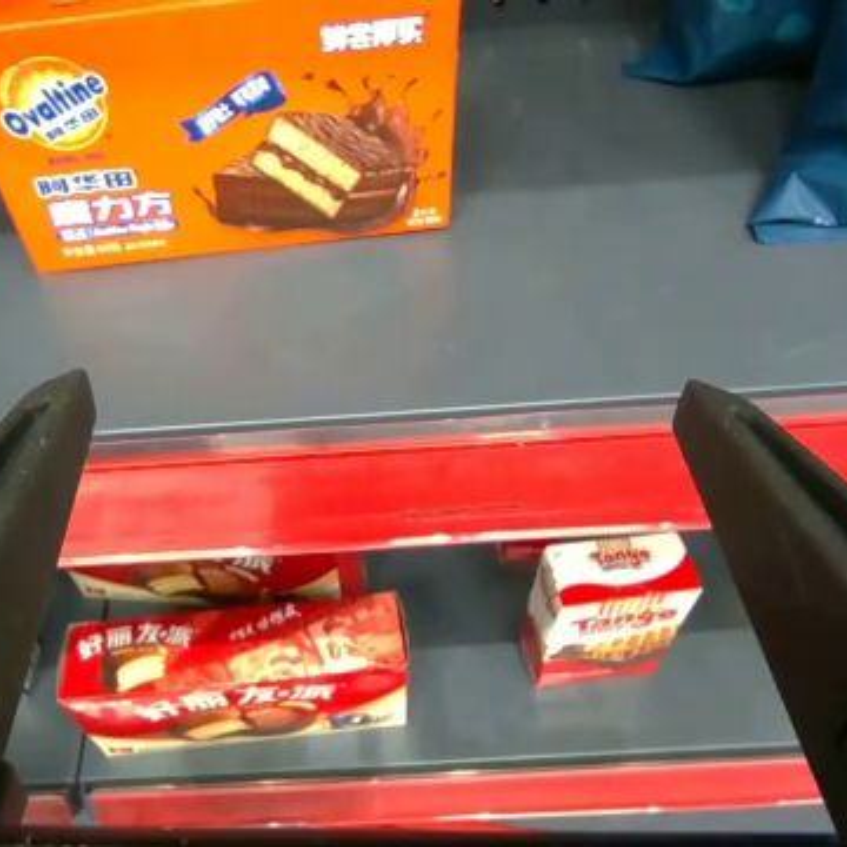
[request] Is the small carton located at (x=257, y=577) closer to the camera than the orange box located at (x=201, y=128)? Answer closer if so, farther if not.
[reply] farther
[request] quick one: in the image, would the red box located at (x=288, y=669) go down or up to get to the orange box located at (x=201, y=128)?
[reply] up
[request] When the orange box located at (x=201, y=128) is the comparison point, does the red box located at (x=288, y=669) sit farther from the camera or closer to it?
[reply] farther
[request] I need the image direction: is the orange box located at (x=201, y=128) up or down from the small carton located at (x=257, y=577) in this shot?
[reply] up
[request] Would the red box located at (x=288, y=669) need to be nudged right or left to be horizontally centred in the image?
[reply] right
